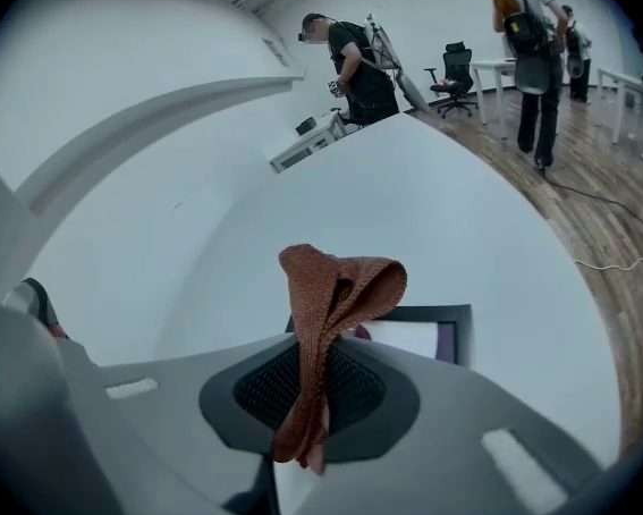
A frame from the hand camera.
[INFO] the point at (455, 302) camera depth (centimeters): 13.4
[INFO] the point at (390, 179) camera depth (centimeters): 29.0
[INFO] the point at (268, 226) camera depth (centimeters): 45.2
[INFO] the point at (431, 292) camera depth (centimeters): 15.2
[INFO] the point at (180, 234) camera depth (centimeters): 65.3
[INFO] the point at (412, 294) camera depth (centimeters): 16.1
